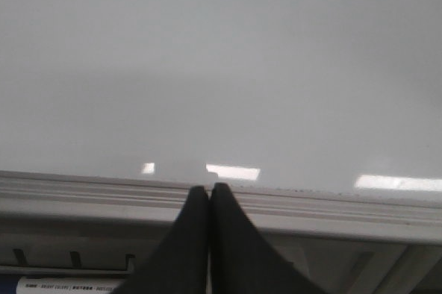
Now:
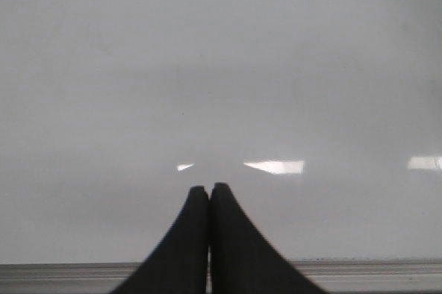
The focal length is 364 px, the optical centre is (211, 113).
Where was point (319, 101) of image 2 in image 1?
[318, 5]
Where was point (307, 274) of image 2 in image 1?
[285, 207]
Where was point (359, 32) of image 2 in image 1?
out of view
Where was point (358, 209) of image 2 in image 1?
[350, 138]
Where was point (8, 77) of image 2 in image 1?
out of view
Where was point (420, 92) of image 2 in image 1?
[433, 12]
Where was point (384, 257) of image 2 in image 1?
[378, 195]
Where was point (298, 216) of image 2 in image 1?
[279, 139]
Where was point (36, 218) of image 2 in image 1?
out of view
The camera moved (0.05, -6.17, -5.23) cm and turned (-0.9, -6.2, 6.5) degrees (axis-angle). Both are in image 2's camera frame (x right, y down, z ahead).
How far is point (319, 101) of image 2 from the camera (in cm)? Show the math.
In image 1: (318, 5)
Lens distortion: small
Without the rotation = (318, 5) rotated by (0.9, 6.2, -6.5) degrees = (349, -20)
Disparity in y = -20 - 101 = -121 px
Pixels from centre = -20 - 113 = -133 px
Depth = (focal length * move down - pixels from centre * move ahead) / disparity = (364 * (-6.17) - (-133) * (-5.23)) / (-121) = (-2245.88 - 695.59) / (-121) = -2941.47 / (-121) = 24.3 cm
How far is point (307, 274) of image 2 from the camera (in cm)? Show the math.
In image 1: (285, 207)
Lens distortion: small
Without the rotation = (285, 207) rotated by (0.9, 6.2, -6.5) degrees = (337, 192)
Disparity in y = 192 - 274 = -82 px
Pixels from centre = 192 - 113 = 79 px
Depth = (focal length * move down - pixels from centre * move ahead) / disparity = (364 * (-6.17) - 79 * (-5.23)) / (-82) = (-2245.88 - (-413.17)) / (-82) = -1832.71 / (-82) = 22.4 cm
